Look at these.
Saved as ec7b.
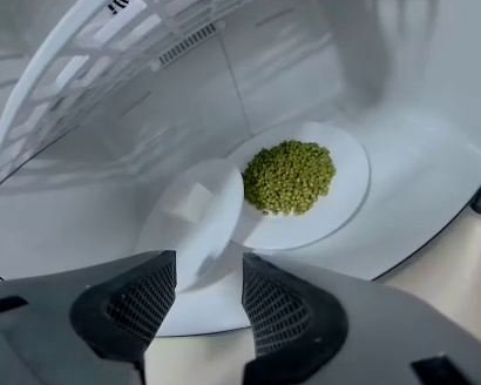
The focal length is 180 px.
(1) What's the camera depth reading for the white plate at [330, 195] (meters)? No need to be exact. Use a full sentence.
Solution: In this image, the depth of the white plate at [330, 195] is roughly 0.14 m.
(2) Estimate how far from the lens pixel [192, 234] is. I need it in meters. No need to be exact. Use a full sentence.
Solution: The z-distance from the camera to pixel [192, 234] is 0.16 m.
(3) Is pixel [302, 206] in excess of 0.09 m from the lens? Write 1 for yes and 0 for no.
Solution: 1
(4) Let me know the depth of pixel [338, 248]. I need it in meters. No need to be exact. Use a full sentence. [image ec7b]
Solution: Measured from the camera, pixel [338, 248] is 0.12 m away.
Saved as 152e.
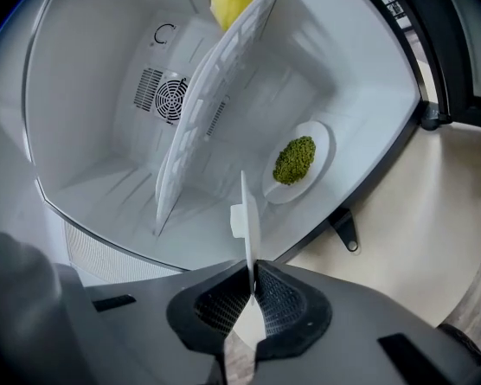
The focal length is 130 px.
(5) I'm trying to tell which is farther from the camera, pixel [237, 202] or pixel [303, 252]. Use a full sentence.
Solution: In terms of distance to the camera, between pixel [237, 202] and pixel [303, 252] the larger belongs to pixel [237, 202].
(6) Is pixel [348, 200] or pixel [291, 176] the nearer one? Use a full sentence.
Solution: Comparing pixel [348, 200] with pixel [291, 176], the nearer to the camera is pixel [348, 200].
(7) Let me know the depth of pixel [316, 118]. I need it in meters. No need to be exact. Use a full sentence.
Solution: The range from the camera to pixel [316, 118] is 0.19 m.
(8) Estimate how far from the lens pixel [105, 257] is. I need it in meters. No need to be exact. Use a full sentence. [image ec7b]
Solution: Relative to the camera, pixel [105, 257] sits at a depth of 0.15 m.
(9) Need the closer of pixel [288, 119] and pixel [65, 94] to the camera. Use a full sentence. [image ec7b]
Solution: Between pixel [288, 119] and pixel [65, 94], the one closer to the camera is pixel [65, 94].
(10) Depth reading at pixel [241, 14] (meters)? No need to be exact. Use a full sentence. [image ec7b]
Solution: Pixel [241, 14] is at a depth of 0.15 m.
